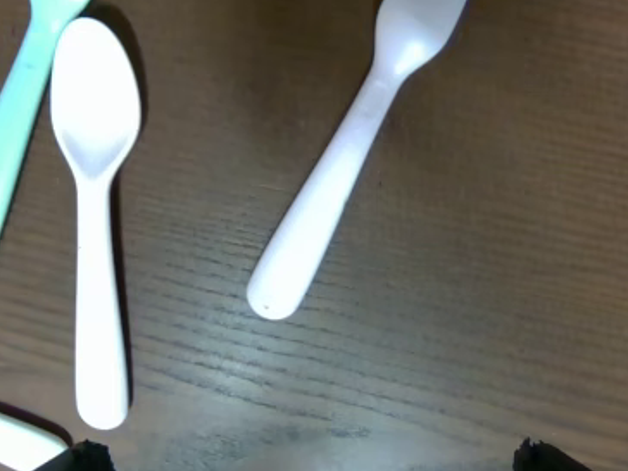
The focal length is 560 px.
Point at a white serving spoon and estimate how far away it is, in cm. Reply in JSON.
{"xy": [94, 87], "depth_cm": 19.8}
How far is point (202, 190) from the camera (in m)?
0.22
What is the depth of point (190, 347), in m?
0.23
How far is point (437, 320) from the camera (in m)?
0.23
